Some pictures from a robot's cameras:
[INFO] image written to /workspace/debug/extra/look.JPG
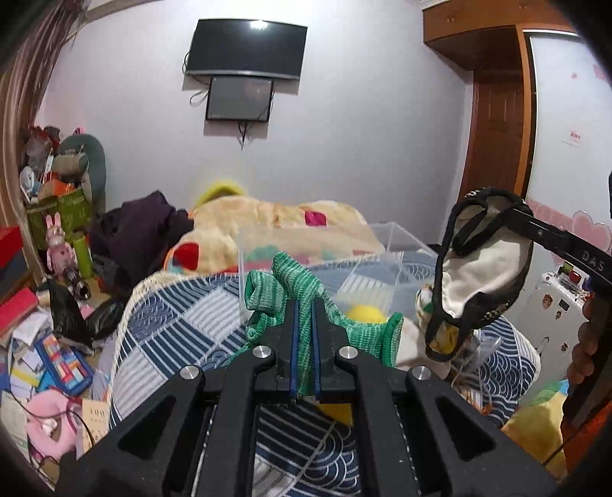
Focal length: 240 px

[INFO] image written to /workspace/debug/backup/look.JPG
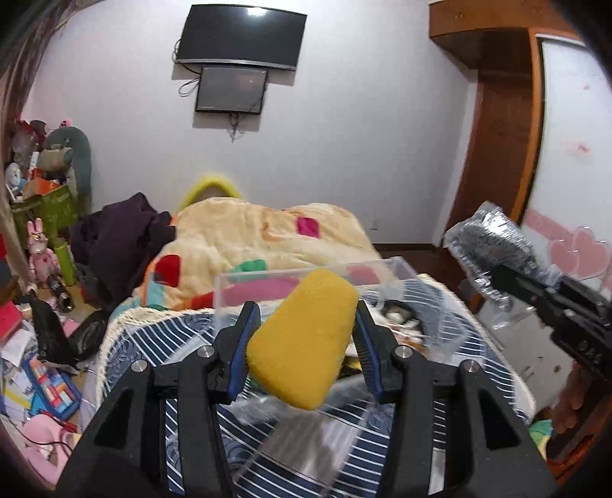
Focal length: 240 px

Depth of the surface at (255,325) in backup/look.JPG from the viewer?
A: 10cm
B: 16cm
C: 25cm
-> A
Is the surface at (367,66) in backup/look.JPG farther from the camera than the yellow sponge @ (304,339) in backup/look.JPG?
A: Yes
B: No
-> A
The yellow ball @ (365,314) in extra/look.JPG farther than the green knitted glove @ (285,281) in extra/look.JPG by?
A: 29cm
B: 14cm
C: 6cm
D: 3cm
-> C
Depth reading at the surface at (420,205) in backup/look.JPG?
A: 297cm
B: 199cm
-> B
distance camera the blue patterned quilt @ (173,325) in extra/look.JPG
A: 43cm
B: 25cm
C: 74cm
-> B
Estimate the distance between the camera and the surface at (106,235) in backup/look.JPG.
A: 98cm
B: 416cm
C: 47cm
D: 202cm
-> C
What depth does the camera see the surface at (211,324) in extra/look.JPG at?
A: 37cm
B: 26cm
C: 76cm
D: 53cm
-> B
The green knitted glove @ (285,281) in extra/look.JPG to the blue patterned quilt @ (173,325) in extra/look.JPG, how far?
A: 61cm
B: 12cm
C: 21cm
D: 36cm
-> C
